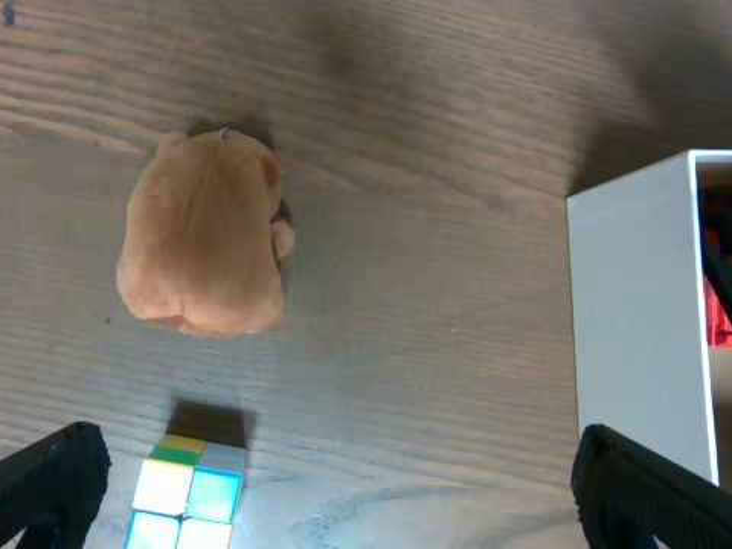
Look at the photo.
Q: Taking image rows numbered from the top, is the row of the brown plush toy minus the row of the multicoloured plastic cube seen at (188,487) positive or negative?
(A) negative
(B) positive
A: (A) negative
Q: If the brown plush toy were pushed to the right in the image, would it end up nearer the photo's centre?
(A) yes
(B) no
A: (A) yes
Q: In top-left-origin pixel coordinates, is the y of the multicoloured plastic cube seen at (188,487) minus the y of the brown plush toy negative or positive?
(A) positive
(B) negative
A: (A) positive
